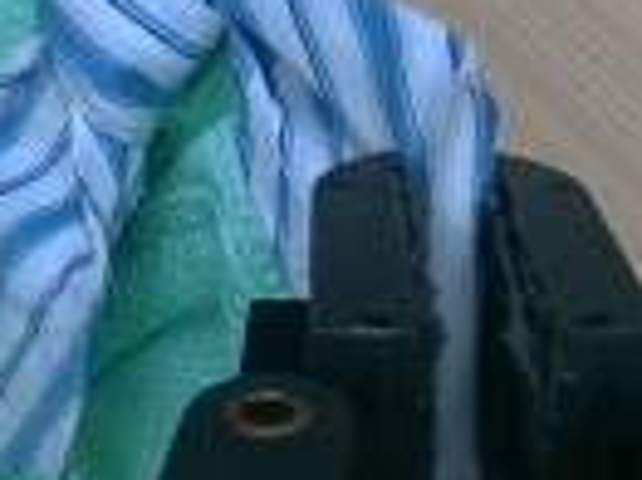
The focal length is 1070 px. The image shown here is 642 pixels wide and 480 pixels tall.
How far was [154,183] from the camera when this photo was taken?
111mm

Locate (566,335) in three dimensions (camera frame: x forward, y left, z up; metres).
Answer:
(0.076, -0.018, -0.007)

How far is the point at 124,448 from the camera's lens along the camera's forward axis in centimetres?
11.7

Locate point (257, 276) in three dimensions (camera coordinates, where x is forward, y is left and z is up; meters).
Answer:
(0.104, 0.006, -0.003)

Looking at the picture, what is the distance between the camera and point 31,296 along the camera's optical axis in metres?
0.102

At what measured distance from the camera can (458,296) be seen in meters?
0.093

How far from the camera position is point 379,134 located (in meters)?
0.092

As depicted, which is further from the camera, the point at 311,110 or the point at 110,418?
the point at 110,418

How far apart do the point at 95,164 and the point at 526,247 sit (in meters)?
0.044

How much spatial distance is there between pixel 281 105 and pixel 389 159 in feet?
0.039

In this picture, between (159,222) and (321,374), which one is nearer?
(321,374)

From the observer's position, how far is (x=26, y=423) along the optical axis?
10.6cm

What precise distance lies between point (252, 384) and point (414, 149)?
27 mm

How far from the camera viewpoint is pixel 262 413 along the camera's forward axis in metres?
0.073

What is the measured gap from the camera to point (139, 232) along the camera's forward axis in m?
0.112

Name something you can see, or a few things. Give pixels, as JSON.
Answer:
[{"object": "striped collar tie", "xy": [149, 80]}]
